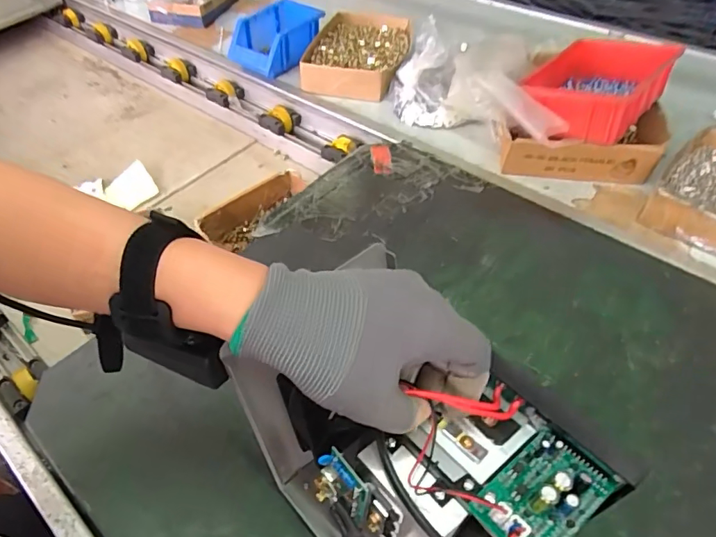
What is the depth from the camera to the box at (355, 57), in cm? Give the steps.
Edge pixels: (302, 57), (407, 57)
Real span across the view ≈ 18.8 cm
Span in pixels = 407 - 302 = 105 px
Focal length ≈ 490 px
Depth = focal length × real span / span in pixels = 490 × 18.8 / 105 = 87.7 cm
